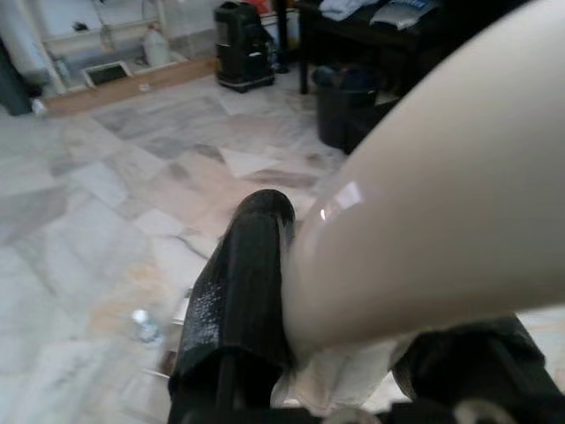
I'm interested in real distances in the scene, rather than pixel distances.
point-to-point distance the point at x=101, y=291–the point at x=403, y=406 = 1.077 m.
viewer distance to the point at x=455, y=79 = 0.064 m.
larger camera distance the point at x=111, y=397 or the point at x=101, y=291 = The point at x=101, y=291.
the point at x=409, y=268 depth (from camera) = 0.068 m.
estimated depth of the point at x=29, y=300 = 0.984 m.
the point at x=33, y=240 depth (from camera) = 1.160 m.
